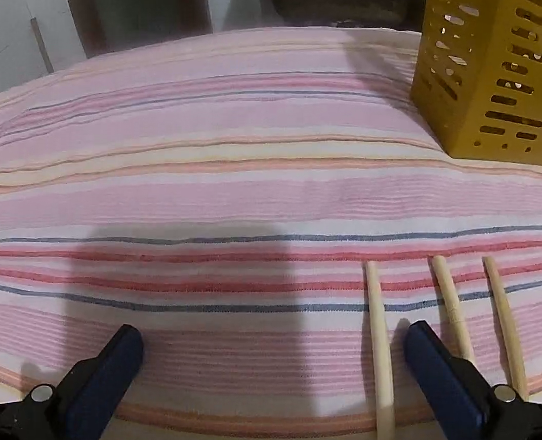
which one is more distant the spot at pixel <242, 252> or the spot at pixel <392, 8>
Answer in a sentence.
Of the spot at pixel <242, 252> and the spot at pixel <392, 8>, the one with the larger depth is the spot at pixel <392, 8>.
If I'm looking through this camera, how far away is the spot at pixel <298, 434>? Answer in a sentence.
The spot at pixel <298, 434> has a depth from the camera of 3.3 in.
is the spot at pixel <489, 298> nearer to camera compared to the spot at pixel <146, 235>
yes
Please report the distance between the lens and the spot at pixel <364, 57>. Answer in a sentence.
From where the picture was taken, the spot at pixel <364, 57> is about 9.1 in away.
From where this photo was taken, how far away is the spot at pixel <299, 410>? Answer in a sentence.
The z-distance from the camera to the spot at pixel <299, 410> is 3.4 in.
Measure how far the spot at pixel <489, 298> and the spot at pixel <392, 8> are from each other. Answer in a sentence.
The distance separating the spot at pixel <489, 298> and the spot at pixel <392, 8> is roughly 39.8 in.
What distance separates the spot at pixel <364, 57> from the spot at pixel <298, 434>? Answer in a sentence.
The direct distance between the spot at pixel <364, 57> and the spot at pixel <298, 434> works out to 10.3 in.
